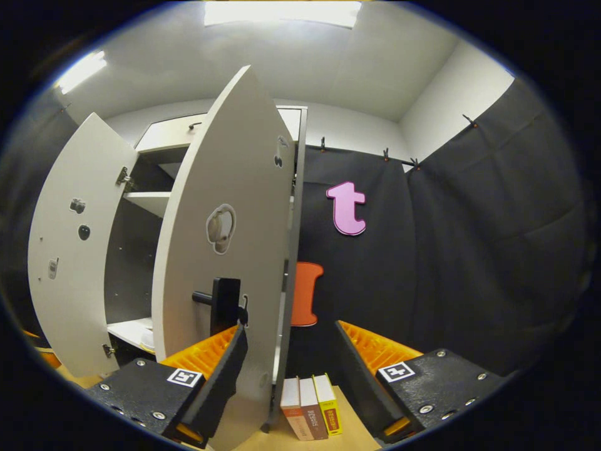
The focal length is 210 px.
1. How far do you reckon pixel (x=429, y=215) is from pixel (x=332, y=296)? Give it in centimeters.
approx. 63.6 cm
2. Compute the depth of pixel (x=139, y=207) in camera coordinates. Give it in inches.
approx. 19.8 in
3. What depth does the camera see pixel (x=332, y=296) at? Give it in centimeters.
approx. 78.5 cm
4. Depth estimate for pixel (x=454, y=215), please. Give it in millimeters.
approx. 667 mm
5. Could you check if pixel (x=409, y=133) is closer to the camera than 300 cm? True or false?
true
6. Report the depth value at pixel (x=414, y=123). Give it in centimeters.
approx. 157.4 cm
